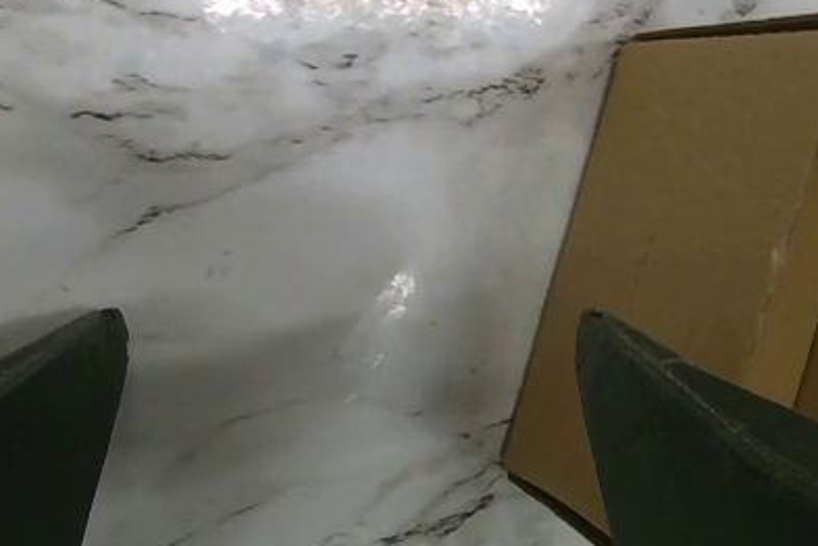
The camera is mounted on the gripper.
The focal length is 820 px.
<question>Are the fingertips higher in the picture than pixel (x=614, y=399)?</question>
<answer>yes</answer>
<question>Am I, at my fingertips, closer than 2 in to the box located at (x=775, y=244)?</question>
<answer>no</answer>
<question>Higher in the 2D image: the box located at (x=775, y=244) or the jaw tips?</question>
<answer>the box located at (x=775, y=244)</answer>
